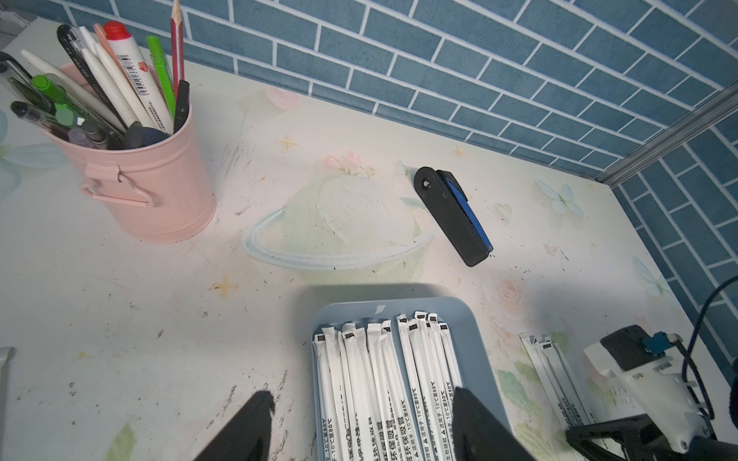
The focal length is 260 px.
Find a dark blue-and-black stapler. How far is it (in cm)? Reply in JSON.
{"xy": [452, 217], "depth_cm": 38.1}
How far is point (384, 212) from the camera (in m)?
0.38
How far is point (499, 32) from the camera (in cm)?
40.8
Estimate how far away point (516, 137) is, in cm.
57.4
